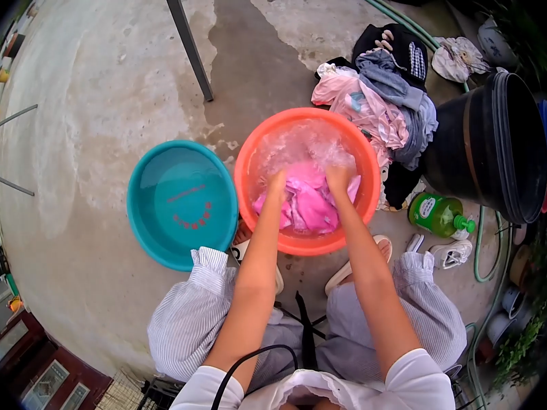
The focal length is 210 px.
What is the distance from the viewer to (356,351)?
0.306 m

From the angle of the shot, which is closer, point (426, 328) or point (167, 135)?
point (426, 328)

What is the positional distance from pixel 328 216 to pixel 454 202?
1.249 feet

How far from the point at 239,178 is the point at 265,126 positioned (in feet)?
0.462

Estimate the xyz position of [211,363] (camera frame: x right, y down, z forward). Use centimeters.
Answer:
(-7.9, 20.6, 20.7)

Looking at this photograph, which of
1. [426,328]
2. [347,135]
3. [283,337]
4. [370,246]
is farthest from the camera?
[347,135]

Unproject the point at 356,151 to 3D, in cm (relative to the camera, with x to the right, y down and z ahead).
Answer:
(21.2, -13.8, 49.9)

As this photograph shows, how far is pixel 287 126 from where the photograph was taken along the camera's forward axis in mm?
512

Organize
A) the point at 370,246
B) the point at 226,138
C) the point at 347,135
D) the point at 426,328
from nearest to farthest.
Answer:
the point at 426,328
the point at 370,246
the point at 347,135
the point at 226,138

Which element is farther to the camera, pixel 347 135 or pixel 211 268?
pixel 347 135

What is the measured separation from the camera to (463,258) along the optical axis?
0.506m

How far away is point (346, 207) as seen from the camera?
16.27 inches

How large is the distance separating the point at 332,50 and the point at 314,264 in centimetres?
71.8

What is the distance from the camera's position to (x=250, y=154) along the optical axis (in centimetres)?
51.5

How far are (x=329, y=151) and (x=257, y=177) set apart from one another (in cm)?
19.3

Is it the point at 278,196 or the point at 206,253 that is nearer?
the point at 206,253

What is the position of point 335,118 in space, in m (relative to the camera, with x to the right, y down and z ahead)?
(0.152, -0.212, 0.472)

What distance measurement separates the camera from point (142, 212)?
56.8 centimetres

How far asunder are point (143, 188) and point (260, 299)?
508mm

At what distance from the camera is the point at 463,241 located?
556 millimetres

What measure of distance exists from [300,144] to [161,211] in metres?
0.460

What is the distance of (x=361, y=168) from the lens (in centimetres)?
51.6

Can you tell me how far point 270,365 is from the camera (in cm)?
32.7
